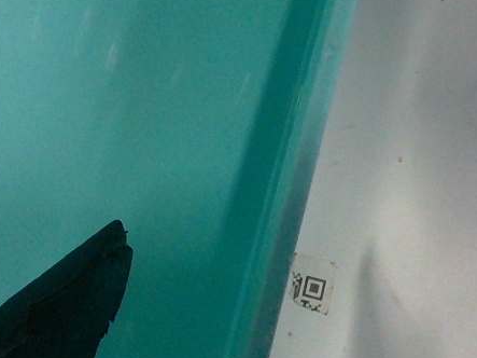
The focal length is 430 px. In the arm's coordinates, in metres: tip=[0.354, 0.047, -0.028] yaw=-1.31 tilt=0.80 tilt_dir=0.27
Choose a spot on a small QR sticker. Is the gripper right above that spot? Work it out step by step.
Small QR sticker: pixel (311, 285)
Spot straight below the gripper: (293, 246)
Gap right in the image ≈ 0.007 m
Gap up in the image ≈ -0.014 m
Image right, in the arm's axes = (cos(yaw), sin(yaw)) = (cos(-1.31), sin(-1.31)) = (0.258, -0.966)
Image up, in the arm's axes = (-sin(yaw), cos(yaw)) = (0.966, 0.258)
Move = gap right × image right + gap up × image up = 0.007 × (0.258, -0.966) + (-0.014) × (0.966, 0.258) = (-0.012, -0.010) m
Goal = tip + move = (0.354, 0.047) + (-0.012, -0.010) = (0.342, 0.037) m
Length of the move = √((-0.012)² + (-0.010)²) = 0.016 m
Lined up (within 0.02 m)? 0.016 < 0.02, so yes
